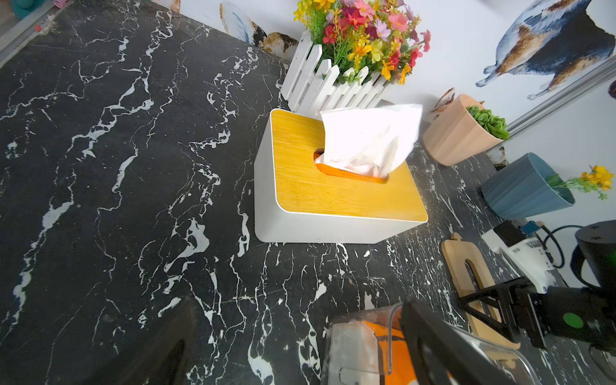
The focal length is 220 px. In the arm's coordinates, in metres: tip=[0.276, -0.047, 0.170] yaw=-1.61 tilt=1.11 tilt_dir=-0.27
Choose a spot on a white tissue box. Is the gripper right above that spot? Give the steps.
White tissue box: pixel (311, 206)
Going straight down, the gripper lands at: (234, 327)
Offset right in the image ≈ 0.040 m
Offset up in the image ≈ 0.091 m
Image right, in the arm's axes = (cos(yaw), sin(yaw)) = (cos(-1.61), sin(-1.61)) = (-0.039, -0.999)
Image up, in the arm's axes = (-sin(yaw), cos(yaw)) = (0.999, -0.039)
Move = offset right * image right + offset up * image up = 0.040 * (-0.039, -0.999) + 0.091 * (0.999, -0.039) = (0.089, -0.044) m
Goal = tip + move = (0.276, -0.047) + (0.089, -0.044) = (0.365, -0.091) m
Length of the move = sqrt(0.089^2 + (-0.044)^2) = 0.099 m
Lined up (within 0.02 m)? 0.099 >= 0.02, so no
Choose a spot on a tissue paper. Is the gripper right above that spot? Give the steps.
Tissue paper: pixel (371, 137)
Going straight down, the gripper lands at: (234, 327)
Offset right in the image ≈ 0.097 m
Offset up in the image ≈ 0.166 m
Image right, in the arm's axes = (cos(yaw), sin(yaw)) = (cos(-1.61), sin(-1.61)) = (-0.039, -0.999)
Image up, in the arm's axes = (-sin(yaw), cos(yaw)) = (0.999, -0.039)
Move = offset right * image right + offset up * image up = 0.097 * (-0.039, -0.999) + 0.166 * (0.999, -0.039) = (0.162, -0.103) m
Goal = tip + move = (0.276, -0.047) + (0.162, -0.103) = (0.438, -0.150) m
Length of the move = sqrt(0.162^2 + (-0.103)^2) = 0.192 m
Lined up (within 0.02 m)? 0.192 >= 0.02, so no
